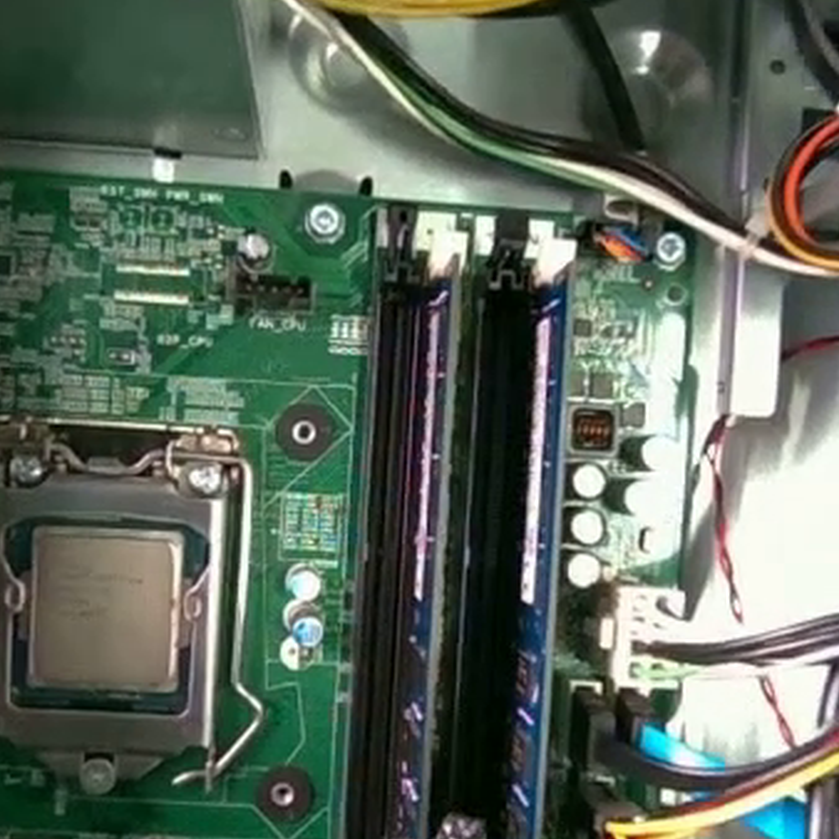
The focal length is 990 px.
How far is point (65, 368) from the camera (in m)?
0.201
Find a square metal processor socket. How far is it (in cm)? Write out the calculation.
Pixel: (115, 609)
Edges: (105, 527), (105, 693)
Size in the image = 693 − 527 = 166 px
True size ≈ 3.3 cm
Depth = focal length × true size / size in the image = 990 × 3.3 / 166 = 19.7 cm
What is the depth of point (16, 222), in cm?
20.0
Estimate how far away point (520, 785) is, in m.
0.187
